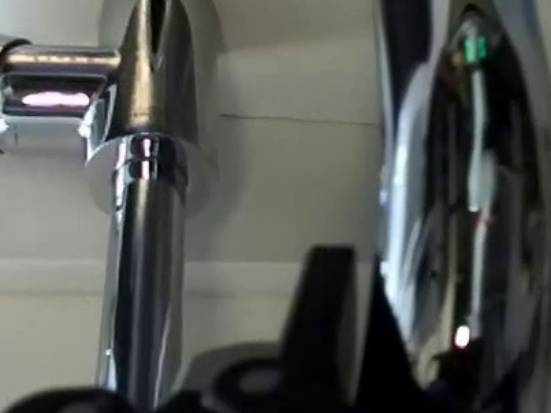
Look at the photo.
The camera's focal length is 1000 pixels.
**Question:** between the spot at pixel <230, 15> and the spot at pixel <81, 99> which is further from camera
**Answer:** The spot at pixel <230, 15>.

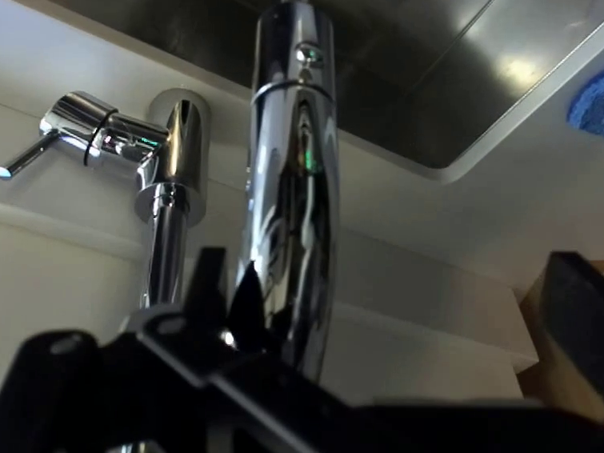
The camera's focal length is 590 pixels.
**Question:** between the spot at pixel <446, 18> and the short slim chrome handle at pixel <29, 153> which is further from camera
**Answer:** The spot at pixel <446, 18>.

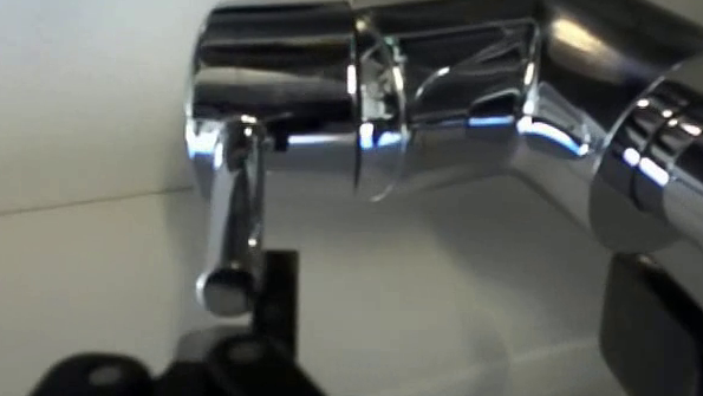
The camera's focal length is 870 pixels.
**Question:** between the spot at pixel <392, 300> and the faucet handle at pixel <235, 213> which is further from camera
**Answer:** The spot at pixel <392, 300>.

